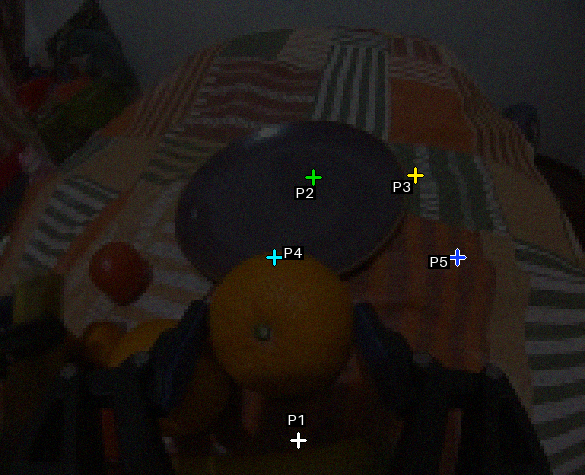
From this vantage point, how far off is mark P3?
215 millimeters
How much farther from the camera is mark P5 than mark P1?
55 millimeters
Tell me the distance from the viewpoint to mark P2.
225 millimeters
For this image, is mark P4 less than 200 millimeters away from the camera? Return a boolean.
true
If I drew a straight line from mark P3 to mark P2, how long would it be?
93 millimeters
